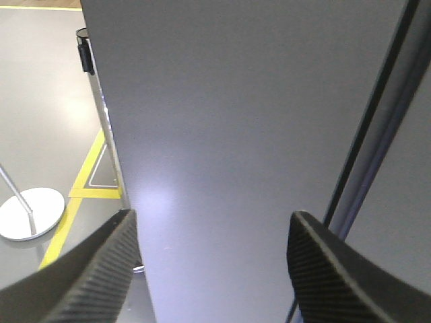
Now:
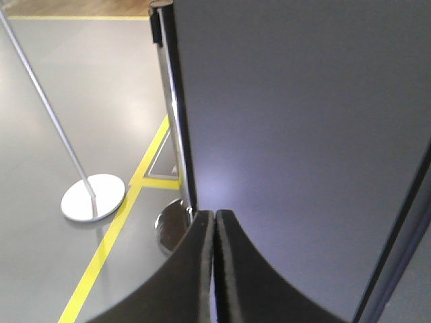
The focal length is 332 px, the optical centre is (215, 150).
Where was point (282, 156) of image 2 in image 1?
[211, 195]
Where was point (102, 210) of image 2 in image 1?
[40, 226]
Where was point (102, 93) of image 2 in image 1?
[33, 94]
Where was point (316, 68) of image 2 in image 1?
[234, 127]
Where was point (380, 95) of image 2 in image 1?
[289, 146]
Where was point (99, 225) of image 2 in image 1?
[39, 242]
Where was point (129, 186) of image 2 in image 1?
[69, 198]
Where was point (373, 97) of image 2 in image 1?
[284, 148]
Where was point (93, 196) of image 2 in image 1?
[30, 211]
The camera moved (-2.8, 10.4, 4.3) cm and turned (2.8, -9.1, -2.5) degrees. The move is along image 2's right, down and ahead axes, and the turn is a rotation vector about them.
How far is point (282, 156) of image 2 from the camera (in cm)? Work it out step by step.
In image 1: (211, 195)
Lens distortion: small
Without the rotation = (211, 195) rotated by (-2.8, 9.1, 2.5) degrees = (262, 213)
Parallax in y = 213 - 156 = 57 px
Pixels from centre = 213 - 150 = 63 px
Depth = (focal length · move down - pixels from centre · move ahead) / parallax = (332 · 10.4 - 63 · 4.3) / 57 = (3452.8 - 270.9) / 57 = 3181.9 / 57 = 55.8 cm
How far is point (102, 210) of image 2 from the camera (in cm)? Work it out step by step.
In image 1: (40, 226)
Lens distortion: small
Without the rotation = (40, 226) rotated by (-2.8, 9.1, 2.5) degrees = (98, 231)
Parallax in y = 231 - 210 = 21 px
Pixels from centre = 231 - 150 = 81 px
Depth = (focal length · move down - pixels from centre · move ahead) / parallax = (332 · 10.4 - 81 · 4.3) / 21 = (3452.8 - 348.3) / 21 = 3104.5 / 21 = 147.8 cm
